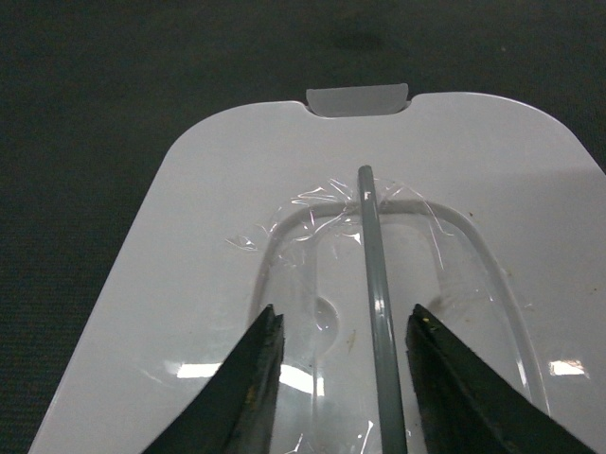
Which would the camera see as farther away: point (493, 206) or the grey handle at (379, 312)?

point (493, 206)

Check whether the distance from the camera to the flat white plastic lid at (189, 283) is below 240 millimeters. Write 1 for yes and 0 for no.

1

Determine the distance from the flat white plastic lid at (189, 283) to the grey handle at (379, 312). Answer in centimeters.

around 7.8 centimeters

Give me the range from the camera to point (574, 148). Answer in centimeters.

around 19.1 centimeters

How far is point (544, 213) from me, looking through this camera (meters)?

around 0.161 meters

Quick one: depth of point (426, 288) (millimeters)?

around 141 millimeters

